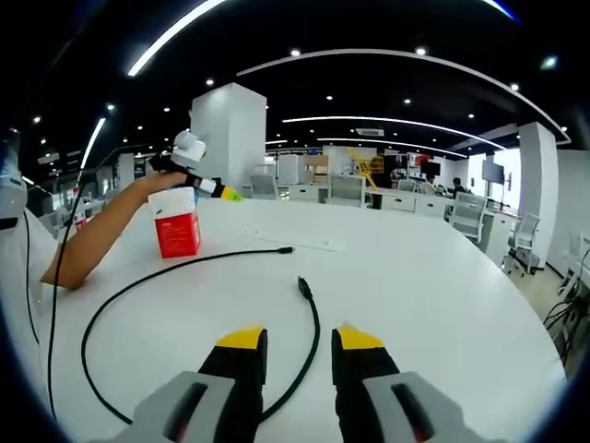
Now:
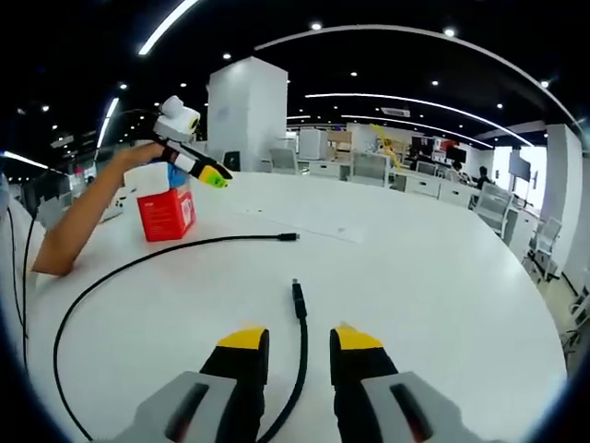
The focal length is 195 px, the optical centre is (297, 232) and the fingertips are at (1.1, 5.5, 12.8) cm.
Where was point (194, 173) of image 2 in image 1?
[215, 194]
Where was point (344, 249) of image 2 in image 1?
[333, 260]
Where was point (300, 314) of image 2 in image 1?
[312, 304]
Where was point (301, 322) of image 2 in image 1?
[314, 312]
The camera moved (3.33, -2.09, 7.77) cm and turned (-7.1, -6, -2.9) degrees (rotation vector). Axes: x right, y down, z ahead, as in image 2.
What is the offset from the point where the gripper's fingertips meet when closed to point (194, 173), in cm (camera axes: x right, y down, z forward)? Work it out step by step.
In image 1: (215, 194)
Lens distortion: too large to triangulate
Estimated depth: about 26.7 cm
Right of the camera: about -16.3 cm
Down from the camera: about -9.3 cm
From the fingertips = (right, down, depth) - fingertips = (-16.3, -9.3, 26.7) - (1.1, 5.5, 12.8) = (-17.4, -14.8, 13.9) cm
Would the fingertips close on that exact spot? no
